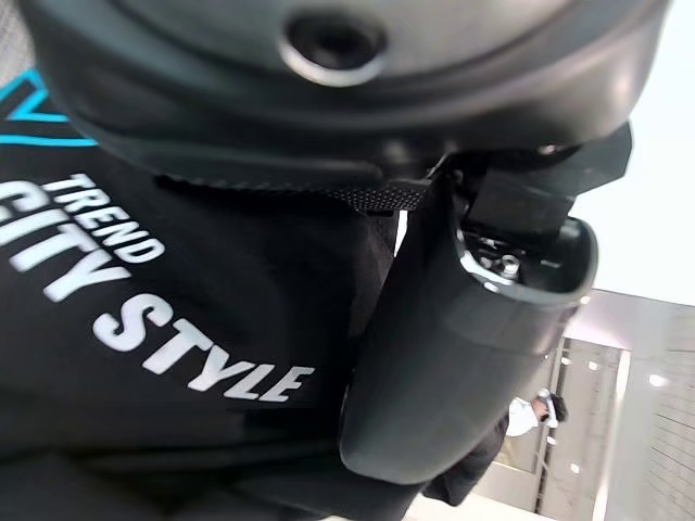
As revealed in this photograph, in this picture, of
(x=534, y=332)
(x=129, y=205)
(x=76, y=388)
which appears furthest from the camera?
(x=129, y=205)

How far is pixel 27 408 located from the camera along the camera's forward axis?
9.5cm

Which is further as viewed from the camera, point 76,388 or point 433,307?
point 76,388

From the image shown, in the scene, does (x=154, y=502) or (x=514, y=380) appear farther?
(x=154, y=502)

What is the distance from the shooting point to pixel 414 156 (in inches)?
2.24

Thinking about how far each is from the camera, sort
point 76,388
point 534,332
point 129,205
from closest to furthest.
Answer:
point 534,332
point 76,388
point 129,205

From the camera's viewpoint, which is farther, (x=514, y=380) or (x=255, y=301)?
(x=255, y=301)

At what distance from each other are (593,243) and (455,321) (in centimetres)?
3.3

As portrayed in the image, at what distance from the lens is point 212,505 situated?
0.12 meters

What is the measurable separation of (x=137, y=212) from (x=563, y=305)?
145mm

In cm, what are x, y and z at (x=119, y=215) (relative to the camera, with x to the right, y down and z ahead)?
(-9.2, -2.2, 12.5)

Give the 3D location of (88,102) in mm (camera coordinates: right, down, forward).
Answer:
(-40, -25, 48)

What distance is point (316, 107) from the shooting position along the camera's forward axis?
0.156 ft

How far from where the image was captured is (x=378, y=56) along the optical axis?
0.04 meters

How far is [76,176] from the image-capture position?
131 millimetres

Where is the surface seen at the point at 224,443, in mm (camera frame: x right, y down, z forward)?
(-50, 61, 118)

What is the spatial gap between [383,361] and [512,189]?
0.05 meters

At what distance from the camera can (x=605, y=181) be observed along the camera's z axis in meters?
0.06

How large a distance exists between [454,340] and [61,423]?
0.12m

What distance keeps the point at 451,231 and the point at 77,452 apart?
0.13 meters

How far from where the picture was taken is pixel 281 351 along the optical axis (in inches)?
4.79

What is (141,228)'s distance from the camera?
0.407ft

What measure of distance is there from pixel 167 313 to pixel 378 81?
0.10 m
